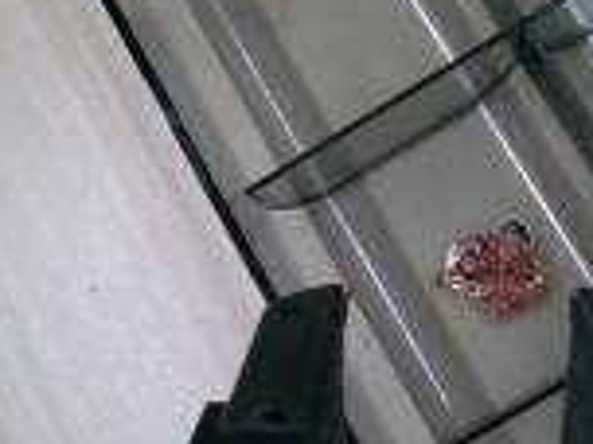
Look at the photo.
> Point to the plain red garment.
I don't see any plain red garment in this image.
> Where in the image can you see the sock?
I don't see the sock anywhere in the frame.
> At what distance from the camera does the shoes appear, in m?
No shoes in view, so I can't say.
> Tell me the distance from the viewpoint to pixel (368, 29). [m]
Roughly 0.188 m.
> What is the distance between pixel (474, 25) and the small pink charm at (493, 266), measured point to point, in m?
Roughly 0.052 m.
